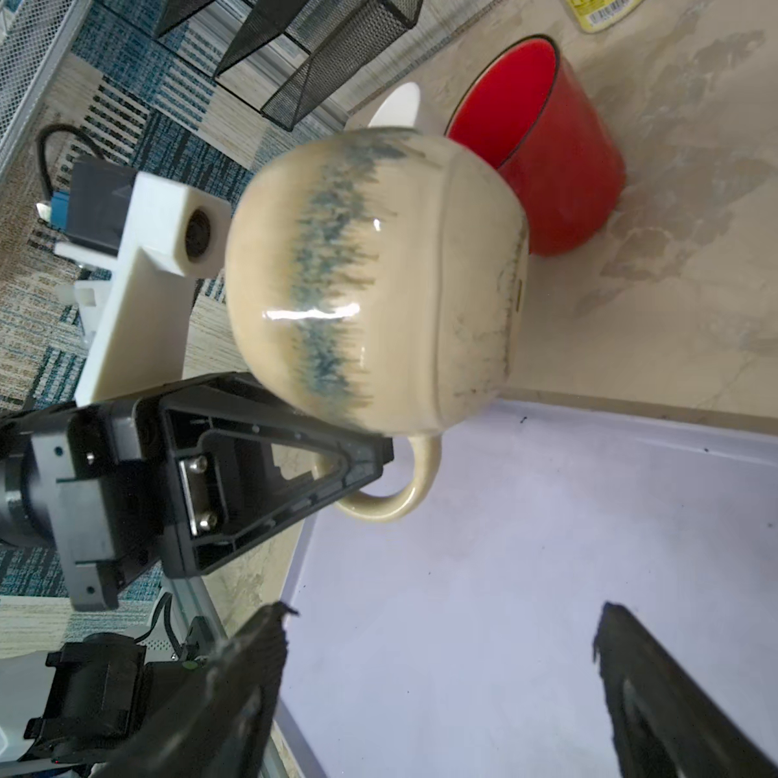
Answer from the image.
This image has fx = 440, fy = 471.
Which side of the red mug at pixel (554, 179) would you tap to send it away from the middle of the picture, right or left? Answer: left
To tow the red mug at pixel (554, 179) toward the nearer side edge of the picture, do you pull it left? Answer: no
